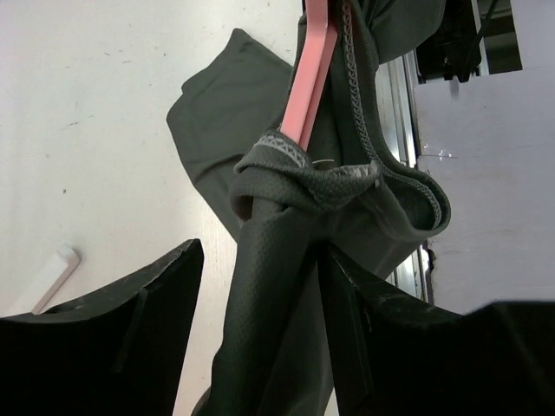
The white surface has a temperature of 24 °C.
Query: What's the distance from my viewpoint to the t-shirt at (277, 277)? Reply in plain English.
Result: The z-distance from the camera to the t-shirt at (277, 277) is 10.5 cm.
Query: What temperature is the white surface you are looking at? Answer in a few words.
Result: 24 °C
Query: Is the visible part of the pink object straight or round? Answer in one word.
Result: Straight
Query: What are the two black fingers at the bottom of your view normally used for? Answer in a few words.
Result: Grasping and holding things
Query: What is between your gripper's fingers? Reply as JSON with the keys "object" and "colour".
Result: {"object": "fabric garment", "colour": "dark grey-green"}
